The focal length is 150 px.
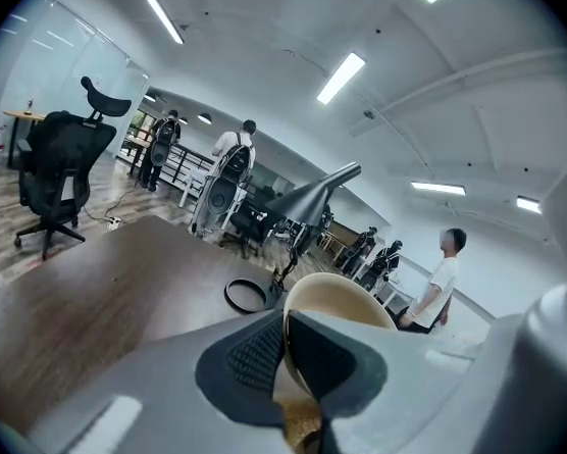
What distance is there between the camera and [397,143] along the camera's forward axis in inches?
100.90

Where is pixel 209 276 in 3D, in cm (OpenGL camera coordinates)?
(-22.0, -14.7, -41.6)

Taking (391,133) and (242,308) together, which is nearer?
(242,308)

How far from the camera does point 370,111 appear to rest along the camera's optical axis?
1.78 meters

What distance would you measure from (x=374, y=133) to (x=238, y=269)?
3.78m

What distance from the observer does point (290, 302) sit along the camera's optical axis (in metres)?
0.11

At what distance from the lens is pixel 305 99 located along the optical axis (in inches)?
108.75

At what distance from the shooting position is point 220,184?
164.9 cm

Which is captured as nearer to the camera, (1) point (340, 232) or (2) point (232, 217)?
(2) point (232, 217)

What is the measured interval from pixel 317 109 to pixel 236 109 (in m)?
1.77

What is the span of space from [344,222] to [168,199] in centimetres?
456.9

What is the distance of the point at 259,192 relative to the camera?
299.2 cm

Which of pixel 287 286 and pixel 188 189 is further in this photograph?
pixel 188 189

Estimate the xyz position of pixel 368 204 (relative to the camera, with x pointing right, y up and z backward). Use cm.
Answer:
(228.3, 61.9, -382.3)

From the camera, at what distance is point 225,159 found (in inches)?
62.80

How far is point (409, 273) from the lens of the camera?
2896mm

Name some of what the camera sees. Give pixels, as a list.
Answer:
- person (444, 276)

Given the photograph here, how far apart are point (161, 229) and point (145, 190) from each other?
2.78 meters
